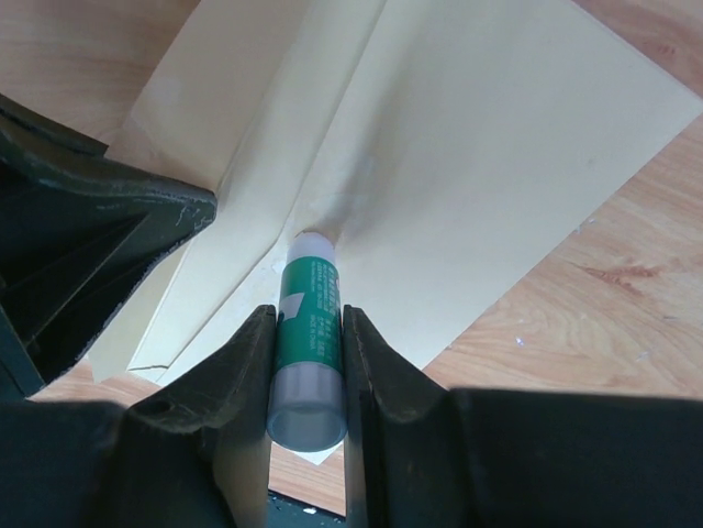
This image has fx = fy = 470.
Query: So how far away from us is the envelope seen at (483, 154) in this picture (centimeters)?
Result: 15.3 cm
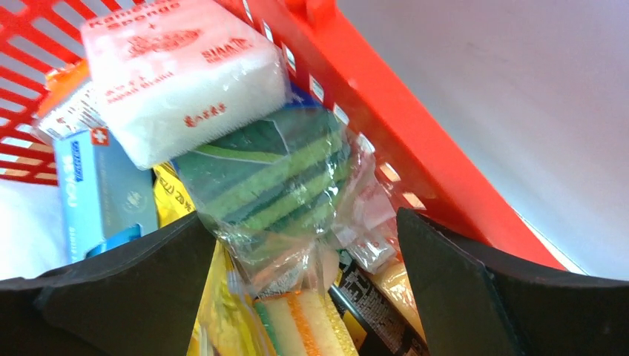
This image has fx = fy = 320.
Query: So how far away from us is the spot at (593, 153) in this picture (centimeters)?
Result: 24.0 cm
